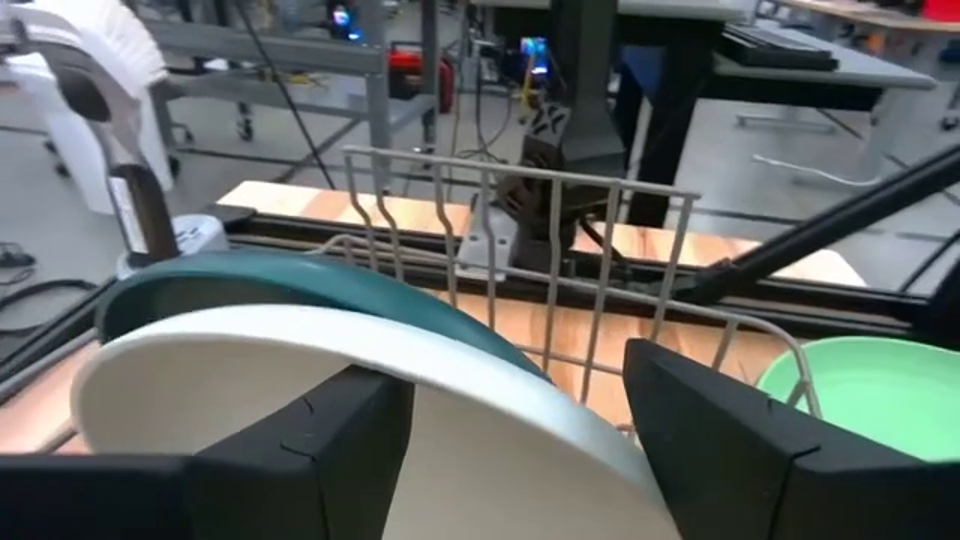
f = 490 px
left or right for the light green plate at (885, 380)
right
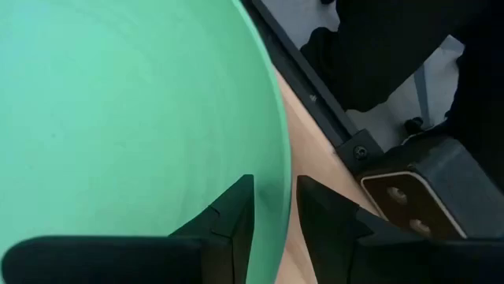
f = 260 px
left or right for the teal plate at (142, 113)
left
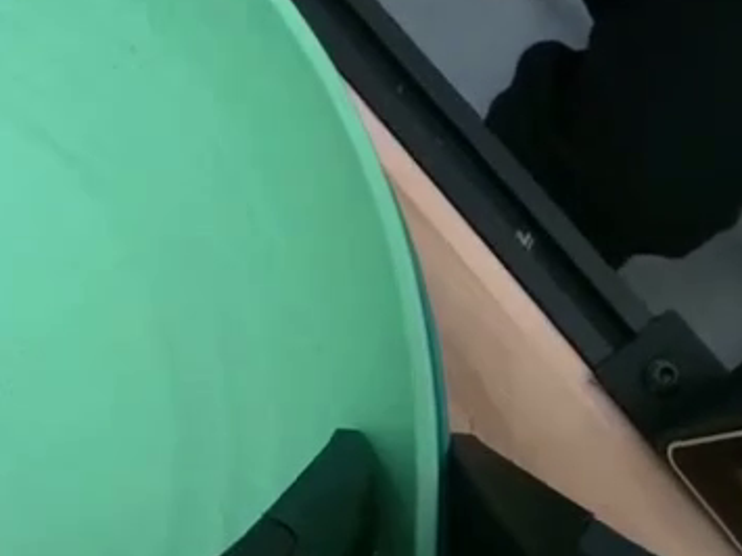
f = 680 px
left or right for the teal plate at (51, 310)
left
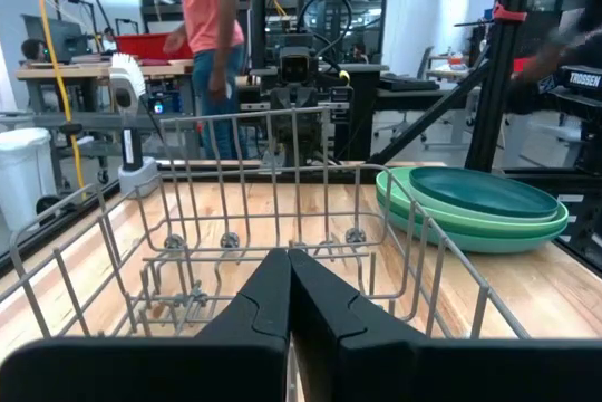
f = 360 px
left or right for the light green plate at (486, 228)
right
